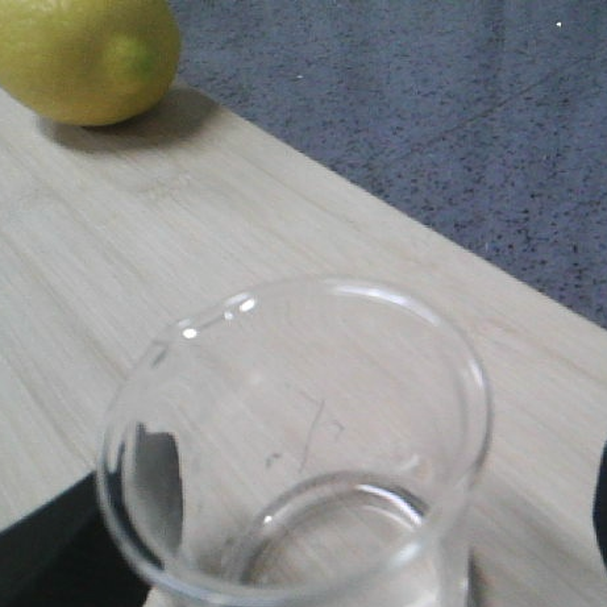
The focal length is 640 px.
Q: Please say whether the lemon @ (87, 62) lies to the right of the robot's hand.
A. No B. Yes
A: A. No
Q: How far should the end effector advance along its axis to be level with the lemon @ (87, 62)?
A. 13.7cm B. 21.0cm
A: A. 13.7cm
